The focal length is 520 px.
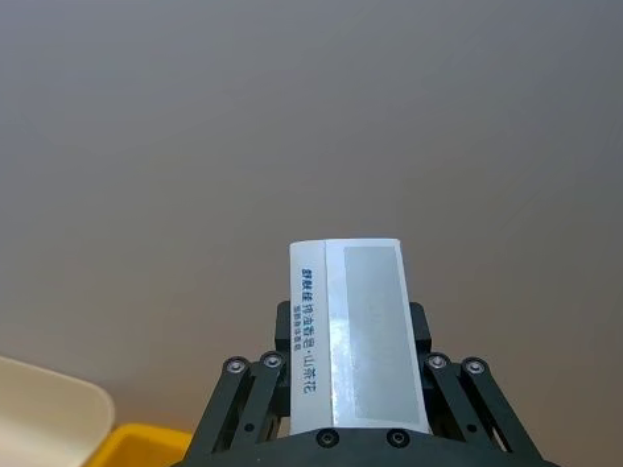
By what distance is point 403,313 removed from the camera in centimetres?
14.6

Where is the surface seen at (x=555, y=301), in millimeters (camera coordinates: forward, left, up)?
(324, -153, -43)

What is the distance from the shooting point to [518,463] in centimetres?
11.5

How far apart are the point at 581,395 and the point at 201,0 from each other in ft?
1.16

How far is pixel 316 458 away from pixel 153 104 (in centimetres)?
28.4

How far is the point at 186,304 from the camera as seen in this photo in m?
0.40

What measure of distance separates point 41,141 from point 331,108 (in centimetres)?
22.1

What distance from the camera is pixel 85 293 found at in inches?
16.79

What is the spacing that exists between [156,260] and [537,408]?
0.965ft

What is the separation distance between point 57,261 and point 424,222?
294 millimetres

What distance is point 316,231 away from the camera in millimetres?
349

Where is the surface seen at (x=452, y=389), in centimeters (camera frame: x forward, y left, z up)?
(13.7, -3.7, -4.1)

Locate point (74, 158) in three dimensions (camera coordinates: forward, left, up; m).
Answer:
(0.377, 0.172, 0.054)

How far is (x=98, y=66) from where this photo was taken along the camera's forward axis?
342 millimetres

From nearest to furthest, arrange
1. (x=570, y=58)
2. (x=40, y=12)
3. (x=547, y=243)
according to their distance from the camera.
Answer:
1. (x=570, y=58)
2. (x=547, y=243)
3. (x=40, y=12)

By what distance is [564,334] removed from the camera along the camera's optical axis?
0.33m

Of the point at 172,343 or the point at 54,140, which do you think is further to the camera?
the point at 172,343

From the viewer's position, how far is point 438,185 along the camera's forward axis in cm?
31.4

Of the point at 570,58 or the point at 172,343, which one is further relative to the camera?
the point at 172,343

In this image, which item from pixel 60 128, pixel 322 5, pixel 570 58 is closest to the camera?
pixel 570 58

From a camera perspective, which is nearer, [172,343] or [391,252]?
[391,252]

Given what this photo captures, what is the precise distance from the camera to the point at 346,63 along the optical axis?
0.30m

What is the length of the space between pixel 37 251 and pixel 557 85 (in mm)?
396
